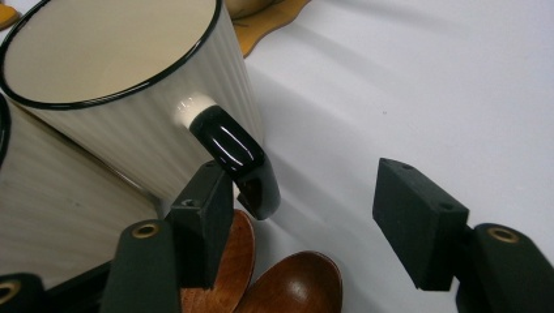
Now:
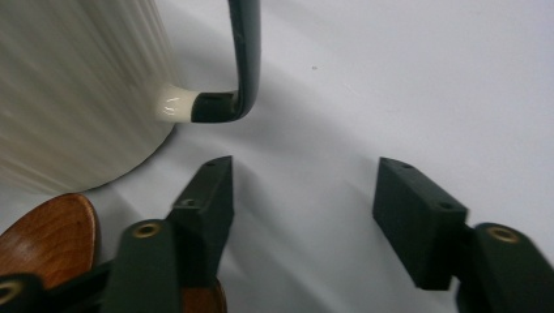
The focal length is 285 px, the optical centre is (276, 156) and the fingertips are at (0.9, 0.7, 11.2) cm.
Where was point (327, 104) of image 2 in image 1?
[396, 141]
